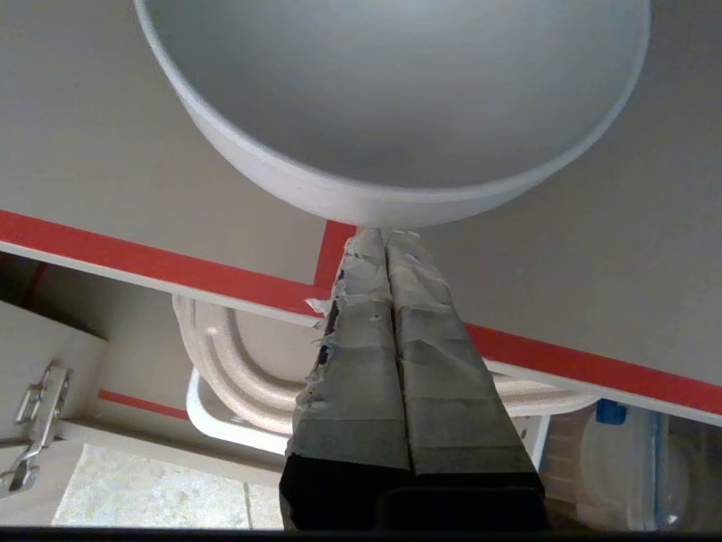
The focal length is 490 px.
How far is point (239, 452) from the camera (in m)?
0.508
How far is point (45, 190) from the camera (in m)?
0.148
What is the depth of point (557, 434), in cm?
46.2
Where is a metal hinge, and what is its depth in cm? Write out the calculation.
Location: (43, 397)
Opposite edges: (13, 494), (54, 366)
Span in the image = √((54 - 13)² + (494 - 366)²) = 134 px
Real span ≈ 11.3 cm
Distance from the camera = focal length · real span / span in the image = 490 · 11.3 / 134 = 41.3 cm
